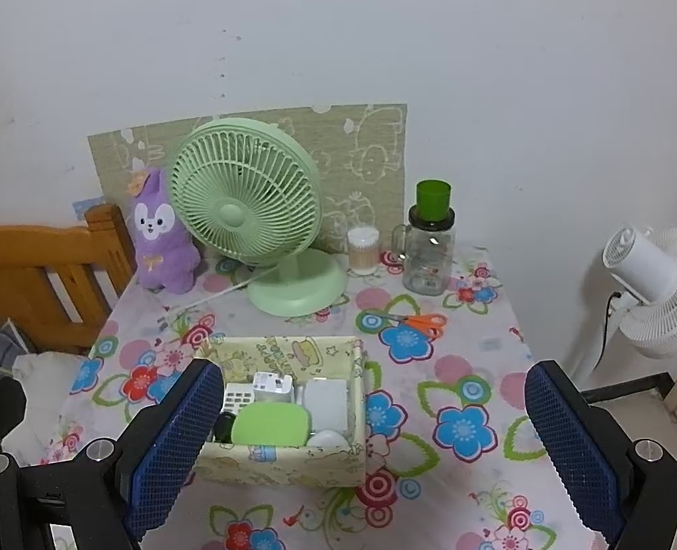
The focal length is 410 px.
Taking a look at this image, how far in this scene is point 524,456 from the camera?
419 mm

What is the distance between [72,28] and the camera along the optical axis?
510 mm

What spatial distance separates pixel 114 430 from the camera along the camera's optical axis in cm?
48.4

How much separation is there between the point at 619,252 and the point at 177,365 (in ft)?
2.617

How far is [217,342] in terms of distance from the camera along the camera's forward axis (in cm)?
48.7

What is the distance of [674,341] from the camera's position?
559 mm

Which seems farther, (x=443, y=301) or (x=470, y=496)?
(x=443, y=301)

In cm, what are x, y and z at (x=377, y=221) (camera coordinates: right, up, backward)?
(7.3, 10.1, -75.7)

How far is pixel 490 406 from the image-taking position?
1.597ft

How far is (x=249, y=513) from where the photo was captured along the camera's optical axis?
15.64 inches

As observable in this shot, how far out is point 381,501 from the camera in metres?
0.401

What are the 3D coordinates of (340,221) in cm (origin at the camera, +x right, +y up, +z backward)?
(0.3, 9.9, -75.8)

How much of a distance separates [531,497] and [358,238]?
19.15 inches

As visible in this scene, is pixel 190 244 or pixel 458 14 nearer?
pixel 458 14

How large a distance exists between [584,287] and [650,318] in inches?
9.32

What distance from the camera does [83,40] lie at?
1.729 ft

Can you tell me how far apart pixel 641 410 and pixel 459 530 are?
1.266 m

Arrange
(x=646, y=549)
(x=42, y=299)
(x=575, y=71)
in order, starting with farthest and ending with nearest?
1. (x=42, y=299)
2. (x=575, y=71)
3. (x=646, y=549)

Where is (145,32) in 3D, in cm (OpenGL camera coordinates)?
(-33.1, 39.3, -53.4)

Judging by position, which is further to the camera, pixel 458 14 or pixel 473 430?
pixel 458 14

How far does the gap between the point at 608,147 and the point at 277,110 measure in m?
0.634

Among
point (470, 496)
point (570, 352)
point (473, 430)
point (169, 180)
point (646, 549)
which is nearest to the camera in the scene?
point (646, 549)

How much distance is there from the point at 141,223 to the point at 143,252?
0.053 m
